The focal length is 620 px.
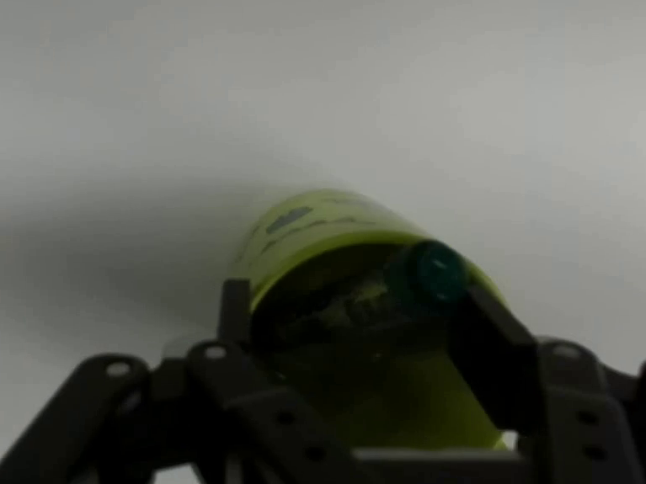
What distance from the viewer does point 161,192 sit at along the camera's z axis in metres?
0.246

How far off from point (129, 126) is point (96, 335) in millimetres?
90

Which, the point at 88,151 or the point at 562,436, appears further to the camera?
the point at 88,151

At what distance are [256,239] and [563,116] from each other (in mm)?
134

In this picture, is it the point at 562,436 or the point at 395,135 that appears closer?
the point at 562,436

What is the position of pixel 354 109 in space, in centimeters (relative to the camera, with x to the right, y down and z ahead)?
(1.2, -5.3, 24.9)

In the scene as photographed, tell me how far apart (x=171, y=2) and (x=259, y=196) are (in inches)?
3.24

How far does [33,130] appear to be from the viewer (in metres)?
0.233

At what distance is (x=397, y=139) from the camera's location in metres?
0.255

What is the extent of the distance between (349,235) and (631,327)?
176 mm

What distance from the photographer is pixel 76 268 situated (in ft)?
0.811

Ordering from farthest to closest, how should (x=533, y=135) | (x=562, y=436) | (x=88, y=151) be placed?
(x=533, y=135), (x=88, y=151), (x=562, y=436)

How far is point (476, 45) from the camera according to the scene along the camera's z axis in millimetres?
251

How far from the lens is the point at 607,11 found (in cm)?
25.5

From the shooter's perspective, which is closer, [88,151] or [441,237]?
[88,151]

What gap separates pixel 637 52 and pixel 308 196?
14.0 centimetres

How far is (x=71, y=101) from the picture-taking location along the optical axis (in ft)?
0.764

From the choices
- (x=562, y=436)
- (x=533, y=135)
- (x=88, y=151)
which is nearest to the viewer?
(x=562, y=436)

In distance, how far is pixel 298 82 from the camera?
24.4 centimetres

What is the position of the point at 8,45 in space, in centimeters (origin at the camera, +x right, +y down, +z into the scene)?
(-12.1, -7.6, 22.5)

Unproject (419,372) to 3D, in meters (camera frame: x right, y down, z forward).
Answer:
(0.033, 0.045, 0.220)

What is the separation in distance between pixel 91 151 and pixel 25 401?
0.376 ft

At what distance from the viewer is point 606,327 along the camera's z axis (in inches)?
11.25
